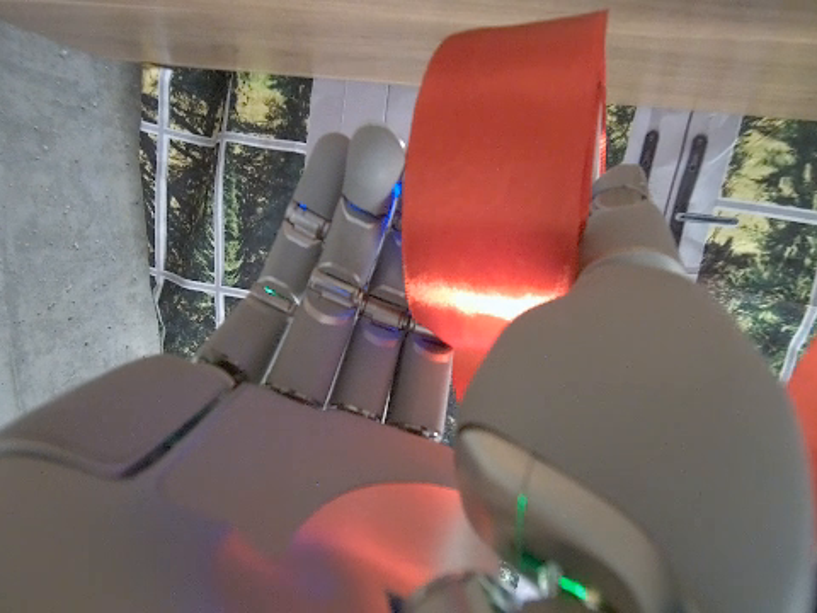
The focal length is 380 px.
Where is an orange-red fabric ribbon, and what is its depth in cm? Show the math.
Position in the image: (513, 87)
Edges: (404, 184), (586, 212)
Size in pixels = sqrt((586 - 404)^2 + (212 - 184)^2) = 184 px
Real size: about 4.3 cm
Depth = focal length * real size / size in pixels = 380 * 4.3 / 184 = 8.9 cm
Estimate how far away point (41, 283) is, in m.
0.527
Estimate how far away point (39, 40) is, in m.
0.477
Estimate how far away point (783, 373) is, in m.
0.423
